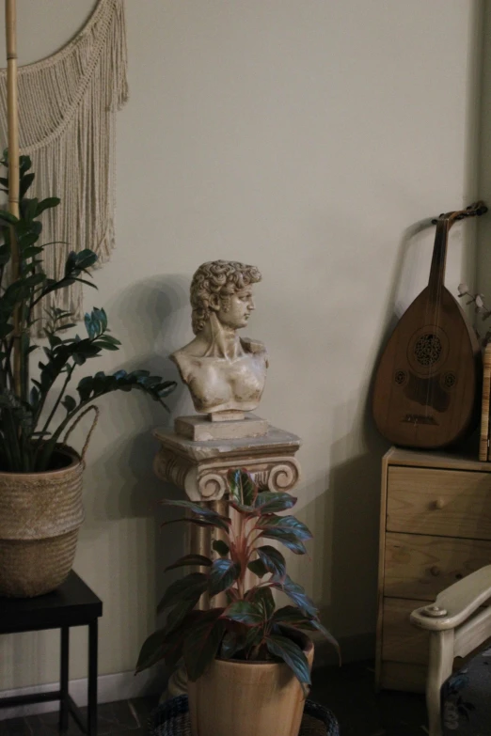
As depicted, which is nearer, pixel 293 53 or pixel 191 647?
pixel 191 647

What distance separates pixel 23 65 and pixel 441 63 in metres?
1.41

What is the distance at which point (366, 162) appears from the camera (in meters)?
2.85

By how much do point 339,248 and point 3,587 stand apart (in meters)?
1.48

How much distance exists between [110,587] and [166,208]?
3.75 feet

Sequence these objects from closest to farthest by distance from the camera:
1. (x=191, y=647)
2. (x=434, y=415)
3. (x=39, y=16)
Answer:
(x=191, y=647), (x=39, y=16), (x=434, y=415)

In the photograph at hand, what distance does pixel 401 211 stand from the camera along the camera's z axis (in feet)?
9.60

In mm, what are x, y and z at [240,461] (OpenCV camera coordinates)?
(-14, 251, 2334)

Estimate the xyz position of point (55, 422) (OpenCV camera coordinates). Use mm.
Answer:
(-548, 157, 2496)

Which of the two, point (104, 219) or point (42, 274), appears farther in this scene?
point (104, 219)

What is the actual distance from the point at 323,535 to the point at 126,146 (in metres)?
1.42

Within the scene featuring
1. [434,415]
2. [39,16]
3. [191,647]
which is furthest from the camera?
[434,415]

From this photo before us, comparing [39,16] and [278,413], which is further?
[278,413]

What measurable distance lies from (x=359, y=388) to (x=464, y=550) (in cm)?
63

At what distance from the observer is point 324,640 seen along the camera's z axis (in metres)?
2.90

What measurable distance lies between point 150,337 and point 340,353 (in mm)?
678

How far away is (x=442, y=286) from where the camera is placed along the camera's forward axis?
2814 millimetres

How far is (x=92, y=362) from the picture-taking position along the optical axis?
2506 millimetres

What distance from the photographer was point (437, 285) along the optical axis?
282 centimetres

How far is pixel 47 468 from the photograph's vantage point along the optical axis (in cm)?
224

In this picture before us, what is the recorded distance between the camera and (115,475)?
8.44ft

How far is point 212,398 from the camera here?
237 cm

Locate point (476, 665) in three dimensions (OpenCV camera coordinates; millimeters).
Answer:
(506, 654, 1901)
